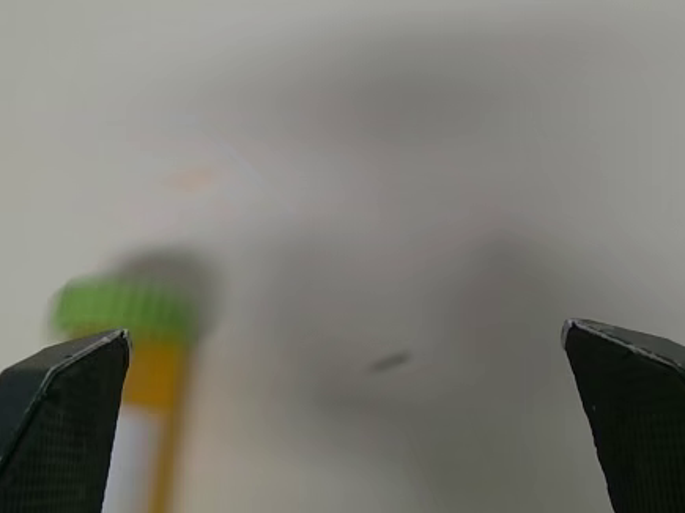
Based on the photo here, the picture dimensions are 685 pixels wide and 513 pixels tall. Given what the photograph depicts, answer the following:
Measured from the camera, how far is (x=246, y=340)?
16.0 cm

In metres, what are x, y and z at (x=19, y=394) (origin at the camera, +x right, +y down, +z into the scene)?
(-0.036, 0.015, 0.066)

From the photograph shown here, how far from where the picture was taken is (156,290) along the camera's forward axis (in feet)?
0.549

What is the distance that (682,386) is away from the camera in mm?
74

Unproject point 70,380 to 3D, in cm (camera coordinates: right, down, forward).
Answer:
(-3.4, 1.5, 7.4)

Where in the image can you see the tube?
(134, 430)

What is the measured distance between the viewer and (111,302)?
0.546 feet

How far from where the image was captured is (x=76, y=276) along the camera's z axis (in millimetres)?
172

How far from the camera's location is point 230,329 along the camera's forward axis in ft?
0.529

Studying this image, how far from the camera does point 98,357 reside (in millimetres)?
84

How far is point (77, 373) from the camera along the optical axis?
3.01 inches

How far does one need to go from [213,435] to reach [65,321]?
5.4cm
